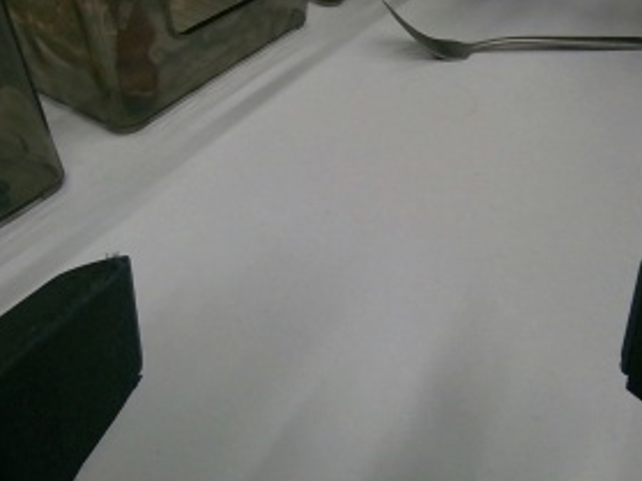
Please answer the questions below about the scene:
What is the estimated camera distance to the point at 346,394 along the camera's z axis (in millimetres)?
146

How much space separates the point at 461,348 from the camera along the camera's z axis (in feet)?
0.520

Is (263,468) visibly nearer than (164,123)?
Yes

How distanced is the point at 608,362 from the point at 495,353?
1.48 inches

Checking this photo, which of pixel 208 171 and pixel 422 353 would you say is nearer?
pixel 422 353

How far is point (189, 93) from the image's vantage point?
24.0 cm

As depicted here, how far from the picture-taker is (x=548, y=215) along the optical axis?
20.4cm

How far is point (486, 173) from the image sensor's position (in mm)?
219

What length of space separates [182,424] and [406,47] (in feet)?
0.802

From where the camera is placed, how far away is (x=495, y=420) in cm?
14.3

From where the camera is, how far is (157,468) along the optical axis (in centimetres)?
12.9

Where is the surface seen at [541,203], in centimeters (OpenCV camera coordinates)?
(9.4, -1.6, 20.8)

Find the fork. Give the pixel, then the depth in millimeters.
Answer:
(516, 42), 304 millimeters

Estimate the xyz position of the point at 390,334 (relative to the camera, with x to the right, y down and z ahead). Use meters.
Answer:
(0.022, 0.030, 0.160)

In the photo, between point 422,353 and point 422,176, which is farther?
point 422,176

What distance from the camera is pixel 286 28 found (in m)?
0.287

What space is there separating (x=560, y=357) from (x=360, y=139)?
125mm

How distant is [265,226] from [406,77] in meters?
0.135
